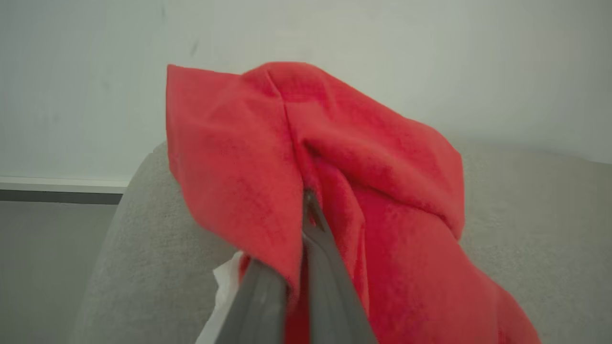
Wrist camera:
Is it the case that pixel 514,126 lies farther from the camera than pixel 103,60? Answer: Yep.
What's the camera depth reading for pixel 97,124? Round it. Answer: 33 centimetres.
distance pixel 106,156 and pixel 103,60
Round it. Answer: 17 centimetres.
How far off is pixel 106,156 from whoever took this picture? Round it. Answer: 37 centimetres.
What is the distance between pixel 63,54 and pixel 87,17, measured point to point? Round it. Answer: 6 centimetres.
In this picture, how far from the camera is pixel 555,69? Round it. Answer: 32 centimetres.
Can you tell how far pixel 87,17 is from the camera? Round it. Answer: 23 centimetres.
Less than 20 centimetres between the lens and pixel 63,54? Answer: Nope.
